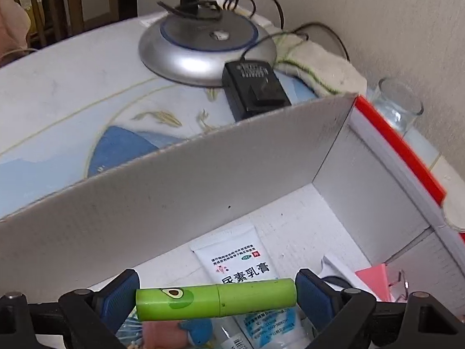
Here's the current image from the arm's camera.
Q: To put the box at (x=321, y=176) where the green tube at (x=221, y=299) is, should it go right or left in the photo?
A: left
Q: quick depth q: does the box at (x=321, y=176) need to go farther from the cam or closer to the cam to get to the green tube at (x=221, y=299)?
A: closer
Q: Image-space vertical direction of the box at (x=321, y=176) relative to the green tube at (x=221, y=299): up or down?
A: up
Q: With the gripper camera view in mind, would the green tube at (x=221, y=299) be wider than 30 millimetres? Yes or no?
A: no
